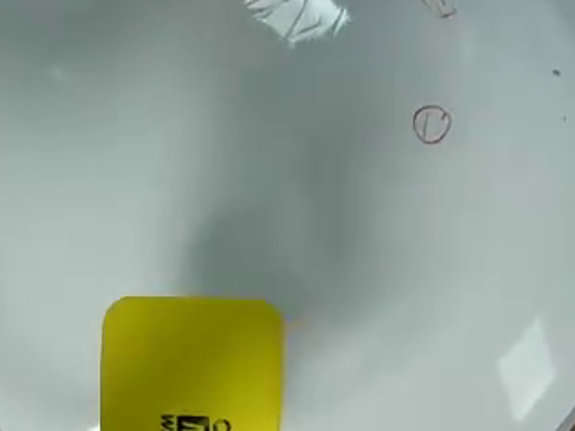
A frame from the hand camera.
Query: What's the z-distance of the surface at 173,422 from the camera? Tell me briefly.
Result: The surface at 173,422 sits 7.8 centimeters from the camera.
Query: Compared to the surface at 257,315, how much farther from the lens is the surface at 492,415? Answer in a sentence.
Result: With the surface at 257,315 set to zero depth, the surface at 492,415 sits at 11.8 centimeters.
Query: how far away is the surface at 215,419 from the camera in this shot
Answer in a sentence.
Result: The distance between the lens and the surface at 215,419 is 8.2 centimeters.
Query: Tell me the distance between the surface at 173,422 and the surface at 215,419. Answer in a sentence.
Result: The distance separating the surface at 173,422 and the surface at 215,419 is roughly 1.0 centimeters.
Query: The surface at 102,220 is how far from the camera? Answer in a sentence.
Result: The distance between the camera and the surface at 102,220 comes out to 19.2 centimeters.
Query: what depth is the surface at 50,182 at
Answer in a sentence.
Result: Looking through the camera, the surface at 50,182 is about 19.1 centimeters away.
